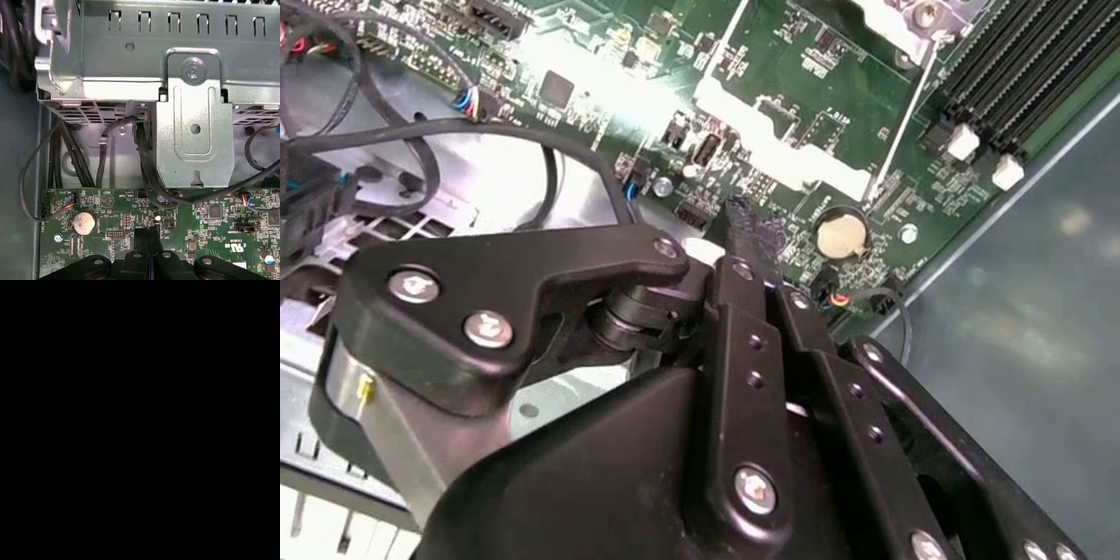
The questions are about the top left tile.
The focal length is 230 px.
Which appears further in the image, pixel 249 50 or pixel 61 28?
pixel 249 50

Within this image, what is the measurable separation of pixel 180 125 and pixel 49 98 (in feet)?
0.272

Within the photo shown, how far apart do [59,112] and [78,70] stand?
58 mm

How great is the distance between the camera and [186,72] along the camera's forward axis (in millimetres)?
147

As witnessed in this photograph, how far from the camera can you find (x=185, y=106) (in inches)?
5.69

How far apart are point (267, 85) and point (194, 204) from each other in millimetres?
122

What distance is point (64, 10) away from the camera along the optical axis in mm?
102

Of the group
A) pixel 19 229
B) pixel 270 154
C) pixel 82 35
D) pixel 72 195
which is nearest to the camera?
pixel 82 35

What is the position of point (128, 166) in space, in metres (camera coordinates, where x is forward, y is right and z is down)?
(0.233, -0.012, 0.027)

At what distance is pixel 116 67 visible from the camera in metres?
0.144

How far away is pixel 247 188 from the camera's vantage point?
22.7 centimetres

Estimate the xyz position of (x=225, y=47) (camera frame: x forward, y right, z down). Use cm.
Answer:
(15.0, 5.4, -6.0)

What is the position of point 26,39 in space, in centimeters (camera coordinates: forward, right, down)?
(12.1, -6.1, -5.3)

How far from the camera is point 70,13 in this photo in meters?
0.111

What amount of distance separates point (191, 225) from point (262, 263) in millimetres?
78

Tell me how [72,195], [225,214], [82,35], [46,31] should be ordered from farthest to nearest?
[225,214] > [72,195] > [82,35] > [46,31]

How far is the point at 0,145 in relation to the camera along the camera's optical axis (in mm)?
145

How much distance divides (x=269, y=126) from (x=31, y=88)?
22.7 centimetres

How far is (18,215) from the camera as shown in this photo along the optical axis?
0.553ft

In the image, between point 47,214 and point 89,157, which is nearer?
point 47,214

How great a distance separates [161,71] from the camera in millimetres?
146

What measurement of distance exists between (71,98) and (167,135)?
0.207ft

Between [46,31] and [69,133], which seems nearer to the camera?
[46,31]
